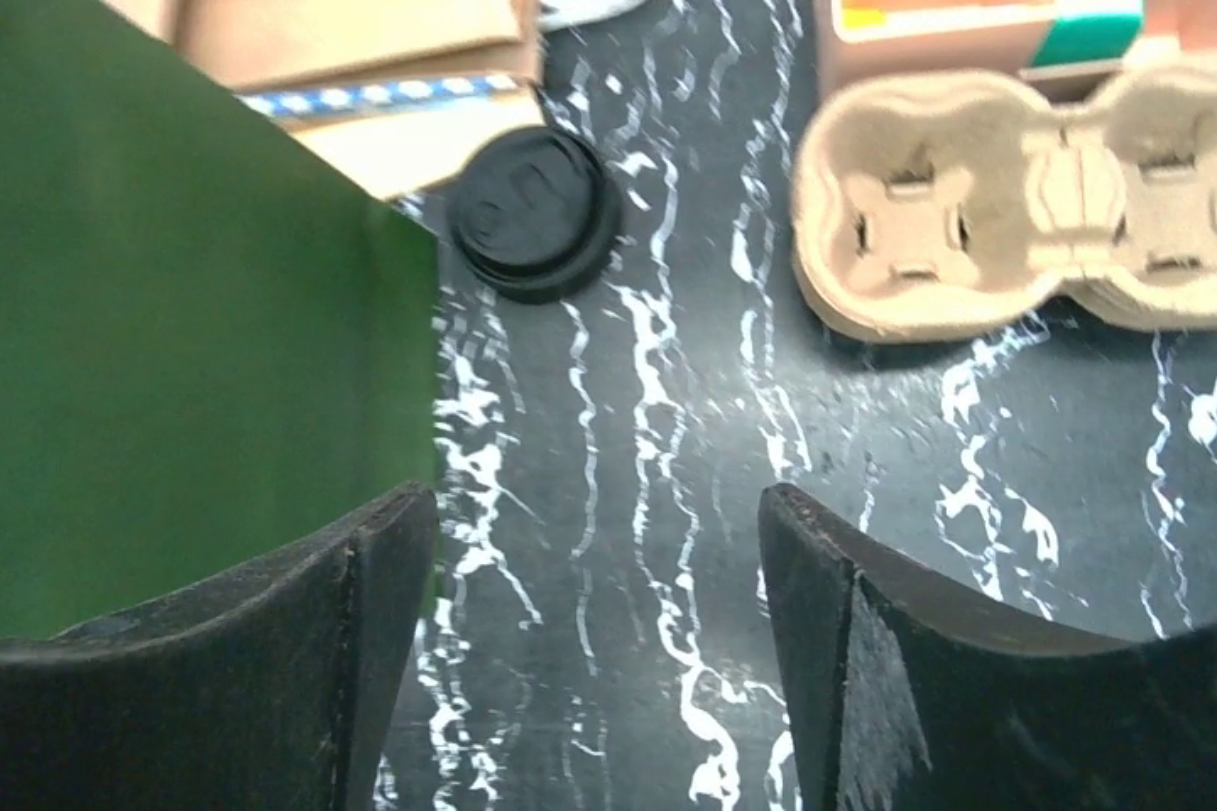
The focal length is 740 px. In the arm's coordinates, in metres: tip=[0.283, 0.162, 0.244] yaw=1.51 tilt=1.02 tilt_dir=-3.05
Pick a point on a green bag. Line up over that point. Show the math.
Green bag: at (173, 291)
Where the gripper would land: (714, 504)
Error right in the picture ≈ -0.132 m
Error up in the picture ≈ 0.061 m
Picture right, in the arm's axes = (cos(yaw), sin(yaw)) = (cos(1.51), sin(1.51)) = (0.061, 0.998)
Picture up, in the arm's axes = (-sin(yaw), cos(yaw)) = (-0.998, 0.061)
Move = error right × picture right + error up × picture up = -0.132 × (0.061, 0.998) + 0.061 × (-0.998, 0.061) = (-0.069, -0.128) m
Goal = tip + move = (0.283, 0.162) + (-0.069, -0.128) = (0.214, 0.034) m
Distance to move = √((-0.069)² + (-0.128)²) = 0.145 m
Lined up before the move (within 0.02 m)? 0.145 ≥ 0.02, so no
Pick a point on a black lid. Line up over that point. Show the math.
Black lid: at (536, 206)
Where the gripper would land: (714, 504)
Error right in the picture ≈ -0.080 m
Error up in the picture ≈ 0.146 m
Picture right, in the arm's axes = (cos(yaw), sin(yaw)) = (cos(1.51), sin(1.51)) = (0.061, 0.998)
Picture up, in the arm's axes = (-sin(yaw), cos(yaw)) = (-0.998, 0.061)
Move = error right × picture right + error up × picture up = -0.080 × (0.061, 0.998) + 0.146 × (-0.998, 0.061) = (-0.151, -0.071) m
Goal = tip + move = (0.283, 0.162) + (-0.151, -0.071) = (0.132, 0.091) m
Distance to move = √((-0.151)² + (-0.071)²) = 0.167 m
Lined up before the move (within 0.02 m)? 0.167 ≥ 0.02, so no
